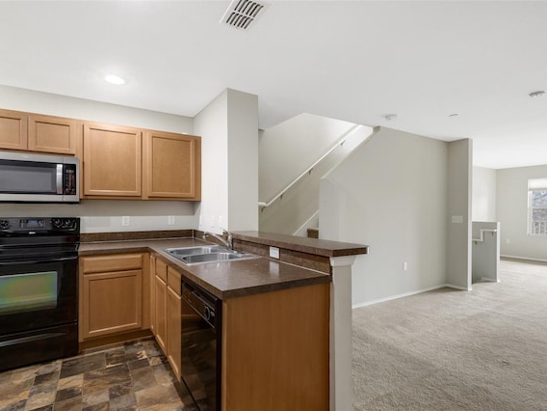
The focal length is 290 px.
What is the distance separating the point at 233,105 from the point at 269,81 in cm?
41

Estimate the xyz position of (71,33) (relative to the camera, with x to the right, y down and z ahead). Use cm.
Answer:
(-135, -115, 193)

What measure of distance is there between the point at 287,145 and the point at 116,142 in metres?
2.66

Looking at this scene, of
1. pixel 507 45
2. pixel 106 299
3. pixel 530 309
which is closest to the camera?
pixel 507 45

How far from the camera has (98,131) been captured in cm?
292

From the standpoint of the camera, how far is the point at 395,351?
9.19 feet

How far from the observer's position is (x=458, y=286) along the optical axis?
5.01 meters

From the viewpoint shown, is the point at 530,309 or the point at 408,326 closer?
the point at 408,326

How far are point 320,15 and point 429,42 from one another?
2.84ft

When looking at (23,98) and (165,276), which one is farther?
(23,98)

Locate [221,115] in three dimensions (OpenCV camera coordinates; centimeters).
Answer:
(-51, -89, 290)

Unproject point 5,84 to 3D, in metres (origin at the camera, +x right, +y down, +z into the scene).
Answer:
(-2.50, -1.12, 2.68)

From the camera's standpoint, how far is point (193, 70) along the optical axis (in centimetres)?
248

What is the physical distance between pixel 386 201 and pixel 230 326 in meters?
3.51

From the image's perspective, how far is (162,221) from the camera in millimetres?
3556

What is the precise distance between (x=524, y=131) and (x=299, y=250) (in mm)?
4600

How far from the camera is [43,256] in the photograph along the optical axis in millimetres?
2408

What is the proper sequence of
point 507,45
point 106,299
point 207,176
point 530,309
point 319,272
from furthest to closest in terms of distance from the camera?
point 530,309 → point 207,176 → point 106,299 → point 507,45 → point 319,272

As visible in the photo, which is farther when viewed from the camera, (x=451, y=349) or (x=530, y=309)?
(x=530, y=309)

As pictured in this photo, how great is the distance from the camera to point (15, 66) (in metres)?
2.35

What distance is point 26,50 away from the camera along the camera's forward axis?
213 centimetres

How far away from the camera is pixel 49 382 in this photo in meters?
2.14

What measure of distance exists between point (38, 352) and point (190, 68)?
8.65ft
